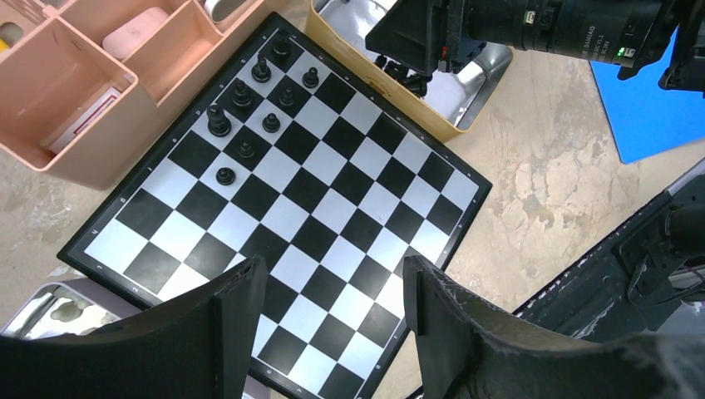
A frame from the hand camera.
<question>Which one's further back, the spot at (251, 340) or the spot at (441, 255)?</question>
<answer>the spot at (441, 255)</answer>
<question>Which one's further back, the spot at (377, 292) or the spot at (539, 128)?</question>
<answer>the spot at (539, 128)</answer>
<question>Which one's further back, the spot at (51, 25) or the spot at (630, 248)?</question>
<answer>the spot at (630, 248)</answer>
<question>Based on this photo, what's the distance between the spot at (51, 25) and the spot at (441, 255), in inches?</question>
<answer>13.7 inches</answer>
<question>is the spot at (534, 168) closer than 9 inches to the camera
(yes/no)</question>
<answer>no</answer>
